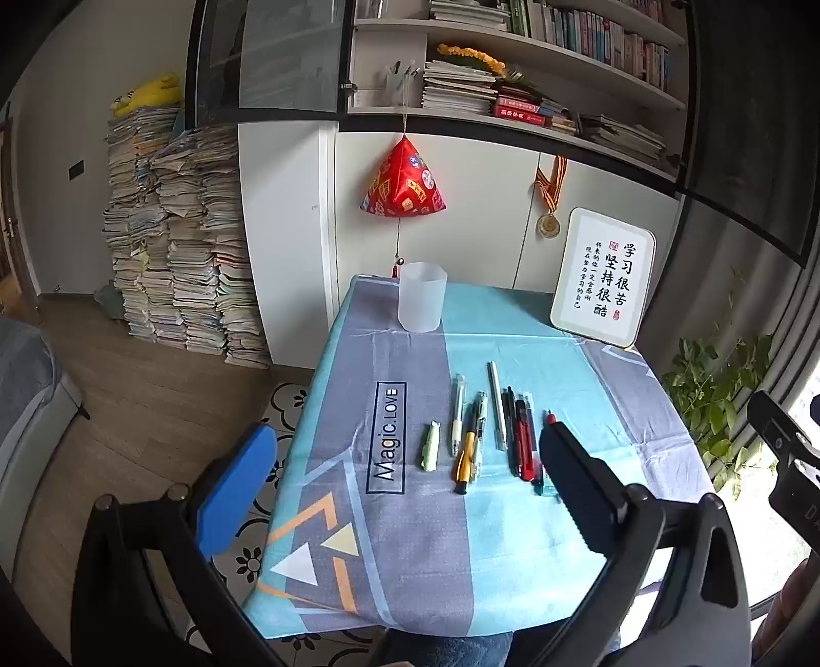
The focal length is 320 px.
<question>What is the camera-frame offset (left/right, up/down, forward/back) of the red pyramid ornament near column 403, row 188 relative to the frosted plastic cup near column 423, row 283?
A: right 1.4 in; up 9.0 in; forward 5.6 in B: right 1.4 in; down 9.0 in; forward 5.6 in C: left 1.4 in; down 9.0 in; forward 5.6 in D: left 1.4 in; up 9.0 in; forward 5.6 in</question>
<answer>D: left 1.4 in; up 9.0 in; forward 5.6 in</answer>
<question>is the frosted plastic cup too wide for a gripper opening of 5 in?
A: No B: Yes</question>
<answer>A: No</answer>
